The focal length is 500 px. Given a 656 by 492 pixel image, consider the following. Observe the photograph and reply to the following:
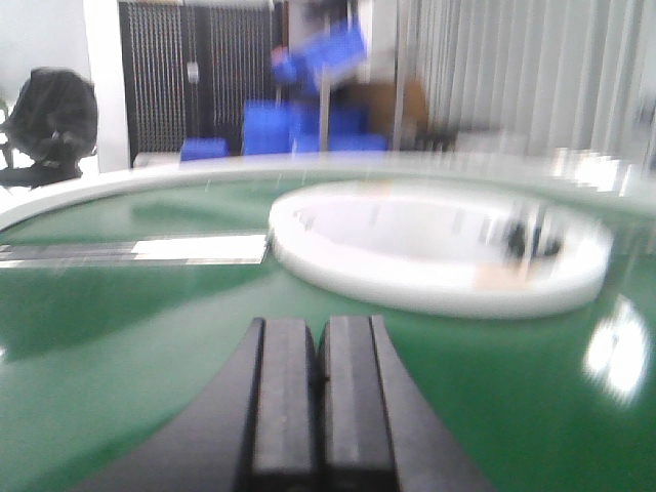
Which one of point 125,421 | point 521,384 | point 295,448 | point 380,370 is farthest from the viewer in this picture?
point 521,384

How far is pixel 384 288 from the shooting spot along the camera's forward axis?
2.205ft

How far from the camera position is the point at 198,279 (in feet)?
2.370

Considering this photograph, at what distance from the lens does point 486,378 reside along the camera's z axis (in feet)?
1.600

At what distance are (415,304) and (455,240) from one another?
57.5 centimetres

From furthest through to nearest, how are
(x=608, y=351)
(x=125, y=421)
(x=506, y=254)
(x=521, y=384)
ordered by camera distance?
(x=506, y=254) > (x=608, y=351) > (x=521, y=384) > (x=125, y=421)

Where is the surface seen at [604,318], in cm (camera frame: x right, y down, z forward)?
(35.1, 11.6, 62.2)

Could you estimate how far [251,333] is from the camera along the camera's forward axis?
117mm

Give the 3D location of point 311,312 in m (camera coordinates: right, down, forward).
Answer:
(-0.007, 0.110, 0.627)

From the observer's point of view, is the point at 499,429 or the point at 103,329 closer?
the point at 499,429

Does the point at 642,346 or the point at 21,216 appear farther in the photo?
the point at 21,216

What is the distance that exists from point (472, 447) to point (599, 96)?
256.4cm

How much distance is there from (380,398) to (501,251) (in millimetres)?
1066

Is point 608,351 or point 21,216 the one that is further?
point 21,216

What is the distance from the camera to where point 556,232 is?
0.936 metres

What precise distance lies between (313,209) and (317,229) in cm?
4.6

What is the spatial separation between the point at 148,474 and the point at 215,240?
0.840 metres

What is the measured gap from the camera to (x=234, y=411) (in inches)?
3.54

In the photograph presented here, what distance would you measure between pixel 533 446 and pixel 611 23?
2.566 metres

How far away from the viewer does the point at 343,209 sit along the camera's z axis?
120.0cm

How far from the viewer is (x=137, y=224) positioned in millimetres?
1002

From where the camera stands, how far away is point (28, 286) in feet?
2.245

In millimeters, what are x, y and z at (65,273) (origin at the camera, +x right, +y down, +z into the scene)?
(-361, 72, 733)
